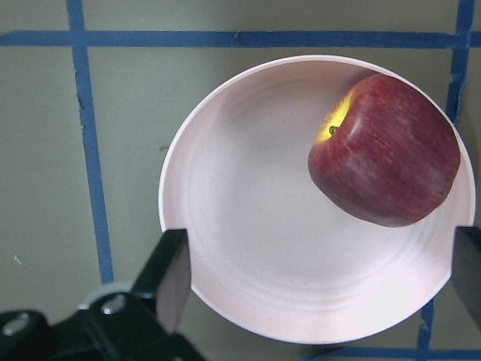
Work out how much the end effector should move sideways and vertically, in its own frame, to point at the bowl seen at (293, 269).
The alignment correction needed for the bowl seen at (293, 269) in gripper coordinates is 0.4 in left and 3.5 in down.
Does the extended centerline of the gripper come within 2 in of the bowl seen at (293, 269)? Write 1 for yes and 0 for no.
0
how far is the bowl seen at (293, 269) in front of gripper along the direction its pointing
The approach depth from the fingertips to the bowl seen at (293, 269) is about 5.5 in.
